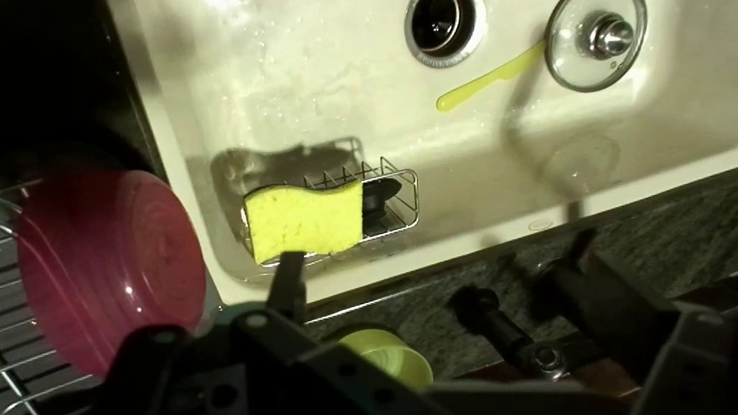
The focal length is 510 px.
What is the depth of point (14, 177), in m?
0.33
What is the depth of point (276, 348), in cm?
10.4
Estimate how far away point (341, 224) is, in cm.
52.1
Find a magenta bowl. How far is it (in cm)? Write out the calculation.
Location: (109, 262)
Endpoints: (27, 301), (189, 220)
Apparent span = √((189 - 27)² + (301 - 220)²) = 181 px
Physical span ≈ 9.2 cm
Distance = focal length × physical span / apparent span = 510 × 9.2 / 181 = 25.9 cm
